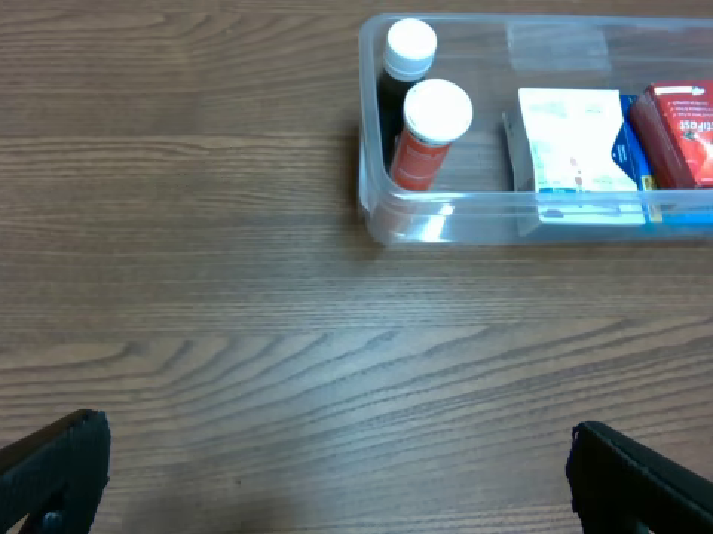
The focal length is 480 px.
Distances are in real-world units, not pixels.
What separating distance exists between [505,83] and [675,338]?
0.750 feet

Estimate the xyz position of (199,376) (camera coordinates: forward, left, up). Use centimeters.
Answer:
(31.4, 10.4, -7.2)

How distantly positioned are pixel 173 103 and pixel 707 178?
388 mm

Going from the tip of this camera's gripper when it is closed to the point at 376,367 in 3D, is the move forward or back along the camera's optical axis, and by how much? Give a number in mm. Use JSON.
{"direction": "forward", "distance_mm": 235}

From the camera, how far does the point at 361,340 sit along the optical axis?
1.098ft

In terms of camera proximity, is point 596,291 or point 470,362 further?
point 596,291

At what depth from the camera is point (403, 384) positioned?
0.328 meters

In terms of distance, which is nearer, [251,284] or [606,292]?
[251,284]

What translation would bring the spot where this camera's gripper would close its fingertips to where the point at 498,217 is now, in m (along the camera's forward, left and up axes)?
(0.213, -0.094, 0.065)

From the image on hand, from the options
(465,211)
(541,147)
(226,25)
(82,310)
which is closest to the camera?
(465,211)

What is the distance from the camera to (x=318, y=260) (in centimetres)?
34.9

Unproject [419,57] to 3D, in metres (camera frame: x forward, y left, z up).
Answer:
(0.276, -0.036, 0.120)

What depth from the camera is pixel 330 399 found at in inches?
12.58

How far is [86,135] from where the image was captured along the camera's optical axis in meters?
0.358

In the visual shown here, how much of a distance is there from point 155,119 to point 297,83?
0.117 metres

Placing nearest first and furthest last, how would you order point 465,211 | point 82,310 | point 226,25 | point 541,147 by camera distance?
point 465,211, point 82,310, point 541,147, point 226,25

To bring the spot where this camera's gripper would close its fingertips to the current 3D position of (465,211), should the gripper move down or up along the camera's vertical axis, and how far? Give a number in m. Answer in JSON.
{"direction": "up", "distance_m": 0.067}

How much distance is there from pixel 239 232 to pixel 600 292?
272 millimetres

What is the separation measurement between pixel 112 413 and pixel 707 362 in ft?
1.374

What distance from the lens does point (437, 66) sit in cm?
34.3

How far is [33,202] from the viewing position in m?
0.337

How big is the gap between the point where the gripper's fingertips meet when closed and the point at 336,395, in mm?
232

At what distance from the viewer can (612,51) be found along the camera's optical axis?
34.2 centimetres

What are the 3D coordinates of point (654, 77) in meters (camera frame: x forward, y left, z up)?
(0.371, -0.225, 0.143)

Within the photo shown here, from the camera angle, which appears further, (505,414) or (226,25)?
(226,25)

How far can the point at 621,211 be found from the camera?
0.311 meters

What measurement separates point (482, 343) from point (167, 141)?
27.9 cm
